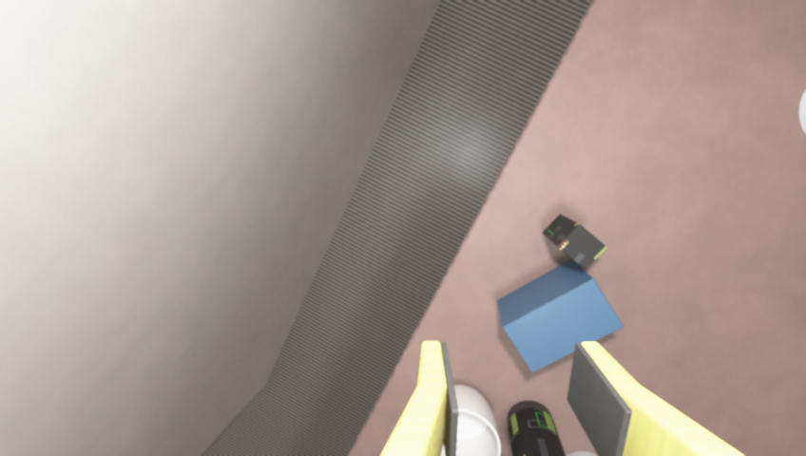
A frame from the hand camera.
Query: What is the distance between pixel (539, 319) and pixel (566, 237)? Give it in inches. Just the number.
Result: 3.3
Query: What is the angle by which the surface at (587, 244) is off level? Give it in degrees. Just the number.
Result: 0
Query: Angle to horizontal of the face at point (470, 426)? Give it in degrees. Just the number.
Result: 0
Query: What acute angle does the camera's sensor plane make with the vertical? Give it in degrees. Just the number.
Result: 77
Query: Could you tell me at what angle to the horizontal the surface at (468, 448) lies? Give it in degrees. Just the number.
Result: 78
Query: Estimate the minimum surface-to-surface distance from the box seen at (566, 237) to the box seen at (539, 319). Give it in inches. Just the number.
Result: 0.4
